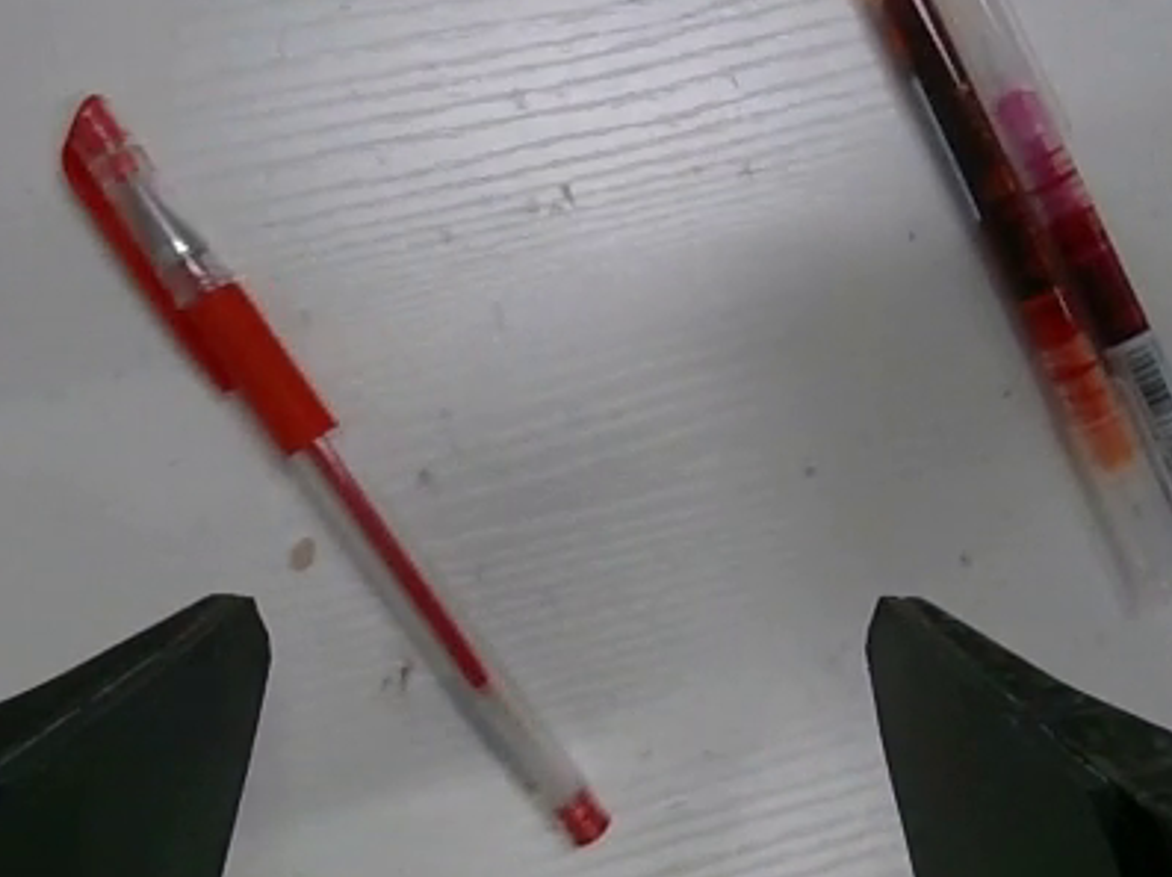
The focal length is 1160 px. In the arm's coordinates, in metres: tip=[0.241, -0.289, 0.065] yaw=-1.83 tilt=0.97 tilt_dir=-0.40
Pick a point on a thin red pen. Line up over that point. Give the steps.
Thin red pen: at (323, 462)
Spot straight below the gripper: (510, 607)
Error right in the picture ≈ -0.033 m
Error up in the picture ≈ 0.025 m
Picture right, in the arm's axes = (cos(yaw), sin(yaw)) = (cos(-1.83), sin(-1.83)) = (-0.256, -0.967)
Picture up, in the arm's axes = (-sin(yaw), cos(yaw)) = (0.967, -0.256)
Move = error right * picture right + error up * picture up = -0.033 * (-0.256, -0.967) + 0.025 * (0.967, -0.256) = (0.033, 0.026) m
Target = tip + move = (0.241, -0.289) + (0.033, 0.026) = (0.274, -0.263) m
Distance to move = sqrt(0.033^2 + 0.026^2) = 0.042 m
Lined up to begin with (within 0.02 m)? 0.042 >= 0.02, so no
